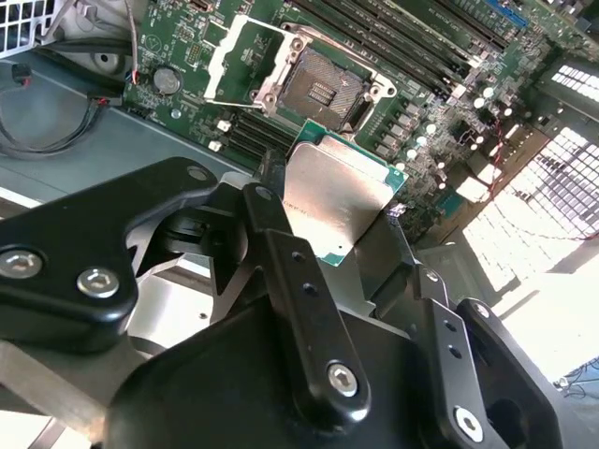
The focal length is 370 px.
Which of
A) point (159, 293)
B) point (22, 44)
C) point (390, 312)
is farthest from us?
point (159, 293)

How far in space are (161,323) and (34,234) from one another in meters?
0.378

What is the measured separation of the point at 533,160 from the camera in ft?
0.949

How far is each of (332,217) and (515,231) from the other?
19.5 cm

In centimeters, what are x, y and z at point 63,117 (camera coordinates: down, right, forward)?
(-7.6, -17.0, 26.5)

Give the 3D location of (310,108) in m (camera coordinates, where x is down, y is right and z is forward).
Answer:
(-0.094, 0.010, 0.303)

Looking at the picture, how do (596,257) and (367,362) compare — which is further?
(596,257)

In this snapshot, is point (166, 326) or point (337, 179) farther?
point (166, 326)

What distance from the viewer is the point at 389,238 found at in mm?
140

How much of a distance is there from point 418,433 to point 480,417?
0.039ft

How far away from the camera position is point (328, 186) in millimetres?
149

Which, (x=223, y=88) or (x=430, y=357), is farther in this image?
(x=223, y=88)

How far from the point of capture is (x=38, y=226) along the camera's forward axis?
0.221 ft

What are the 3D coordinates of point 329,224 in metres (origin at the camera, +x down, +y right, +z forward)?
(0.001, 0.013, 0.156)

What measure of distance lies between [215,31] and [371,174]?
19.9cm

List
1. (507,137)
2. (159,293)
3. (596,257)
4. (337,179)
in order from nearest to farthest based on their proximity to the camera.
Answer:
(337,179) < (596,257) < (507,137) < (159,293)

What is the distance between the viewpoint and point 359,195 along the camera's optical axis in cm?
15.0

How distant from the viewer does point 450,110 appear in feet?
0.998

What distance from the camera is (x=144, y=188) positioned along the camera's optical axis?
8.9 cm

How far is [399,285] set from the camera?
12.2cm

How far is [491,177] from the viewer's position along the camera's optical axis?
1.006 feet

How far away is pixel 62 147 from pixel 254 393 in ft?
0.786

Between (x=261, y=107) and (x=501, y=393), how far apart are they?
10.26 inches
